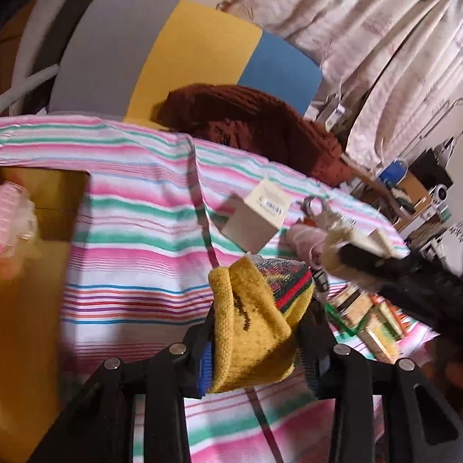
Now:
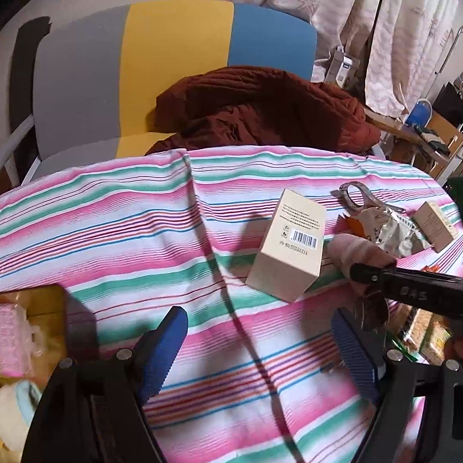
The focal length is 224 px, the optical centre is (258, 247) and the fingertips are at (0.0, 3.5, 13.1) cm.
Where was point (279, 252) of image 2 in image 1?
[255, 205]
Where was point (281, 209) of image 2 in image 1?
[260, 186]
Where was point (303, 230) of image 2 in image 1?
[273, 202]
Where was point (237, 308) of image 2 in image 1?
[213, 243]
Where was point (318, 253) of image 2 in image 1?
[281, 218]
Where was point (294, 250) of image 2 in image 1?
[265, 210]
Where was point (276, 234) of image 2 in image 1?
[255, 198]
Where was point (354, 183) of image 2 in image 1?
[317, 198]
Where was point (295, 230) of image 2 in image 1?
[267, 200]
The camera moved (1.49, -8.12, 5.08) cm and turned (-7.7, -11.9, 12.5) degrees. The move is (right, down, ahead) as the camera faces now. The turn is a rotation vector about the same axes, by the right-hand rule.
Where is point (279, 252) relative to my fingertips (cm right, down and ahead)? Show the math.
Match in image 1: (255, 205)
Lens distortion: small
With the camera's turn undone = (255, 205) rotated by (7.7, 11.9, -12.5) degrees = (289, 169)
Parallax in y = 169 - 252 = -83 px
Pixels from centre = 169 - 247 = -78 px
Depth = (focal length × move down - pixels from centre × move ahead) / parallax = (224 × (-8.12) - (-78) × 5.08) / (-83) = (-1818.88 - (-396.24)) / (-83) = -1422.64 / (-83) = 17.1 cm
Right of the camera = (x - centre x) × depth / focal length = (279 - 258) × 17.1 / 224 = 1.6 cm
Down from the camera = (y - centre y) × depth / focal length = (252 - 247) × 17.1 / 224 = 0.4 cm
From the fingertips = (right, down, depth) - fingertips = (1.6, 0.4, 17.1) - (0.0, 3.5, 13.1) = (1.6, -3.1, 4.0) cm
Between the fingers? no
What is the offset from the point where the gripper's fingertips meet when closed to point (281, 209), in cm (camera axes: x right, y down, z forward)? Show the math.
Match in image 1: (260, 186)
Lens distortion: small
With the camera's turn undone = (260, 186) rotated by (7.7, 11.9, -12.5) degrees = (290, 147)
Parallax in y = 147 - 209 = -62 px
Pixels from centre = 147 - 247 = -100 px
Depth = (focal length × move down - pixels from centre × move ahead) / parallax = (224 × (-8.12) - (-100) × 5.08) / (-62) = (-1818.88 - (-508)) / (-62) = -1310.88 / (-62) = 21.1 cm
Right of the camera = (x - centre x) × depth / focal length = (281 - 258) × 21.1 / 224 = 2.2 cm
Down from the camera = (y - centre y) × depth / focal length = (209 - 247) × 21.1 / 224 = -3.6 cm
From the fingertips = (right, down, depth) - fingertips = (2.2, -3.6, 21.1) - (0.0, 3.5, 13.1) = (2.2, -7.1, 8.0) cm
Between the fingers? no
